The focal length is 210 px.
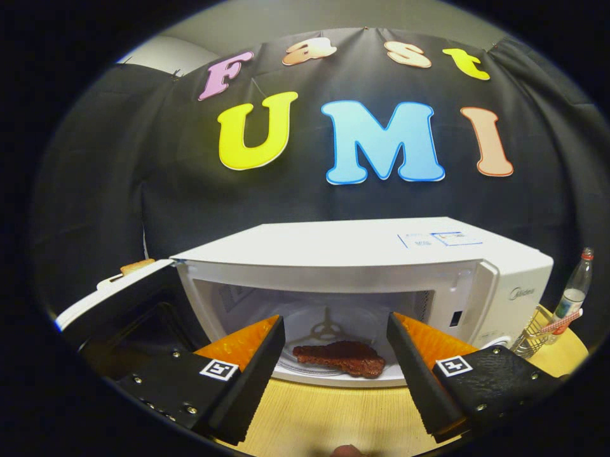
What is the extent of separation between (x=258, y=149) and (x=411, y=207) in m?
0.52

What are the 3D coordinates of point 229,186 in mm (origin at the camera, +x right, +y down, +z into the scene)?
(-257, -161, 661)

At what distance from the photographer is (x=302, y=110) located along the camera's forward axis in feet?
1.90

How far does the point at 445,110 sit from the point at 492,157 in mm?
227

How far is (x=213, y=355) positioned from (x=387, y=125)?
2.215 ft

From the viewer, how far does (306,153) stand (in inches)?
23.39

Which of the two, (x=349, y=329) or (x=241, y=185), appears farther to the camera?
(x=241, y=185)

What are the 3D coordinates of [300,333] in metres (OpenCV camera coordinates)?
(-0.013, 0.198, 0.304)

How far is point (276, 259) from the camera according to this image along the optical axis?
167 mm

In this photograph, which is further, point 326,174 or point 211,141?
point 211,141

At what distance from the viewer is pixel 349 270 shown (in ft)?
0.45

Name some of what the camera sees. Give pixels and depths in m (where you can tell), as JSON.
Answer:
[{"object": "turntable plate", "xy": [336, 374], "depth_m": 0.205}, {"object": "wooden bench", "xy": [330, 412]}, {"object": "wire rack", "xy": [533, 336]}, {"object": "clear bottle", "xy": [572, 292]}]

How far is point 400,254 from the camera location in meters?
0.15

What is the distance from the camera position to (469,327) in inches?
4.32

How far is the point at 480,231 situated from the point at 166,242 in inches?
37.82

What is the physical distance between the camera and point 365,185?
0.56 metres

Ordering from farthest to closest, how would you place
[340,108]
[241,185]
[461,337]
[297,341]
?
[241,185], [340,108], [297,341], [461,337]

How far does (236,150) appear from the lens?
2.122ft
